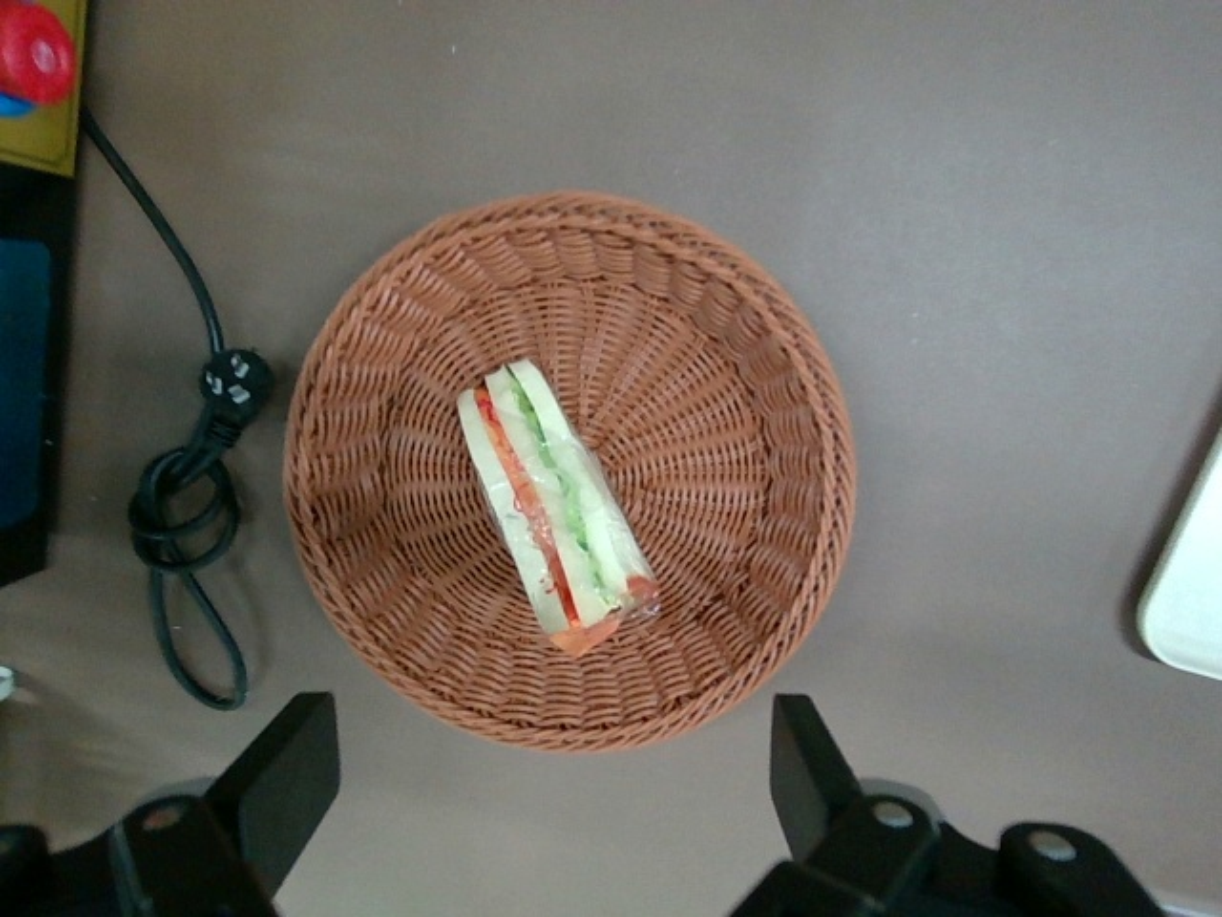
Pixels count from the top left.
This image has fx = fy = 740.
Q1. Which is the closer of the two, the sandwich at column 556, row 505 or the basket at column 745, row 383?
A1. the sandwich

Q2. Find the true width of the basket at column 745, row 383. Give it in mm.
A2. ~289 millimetres

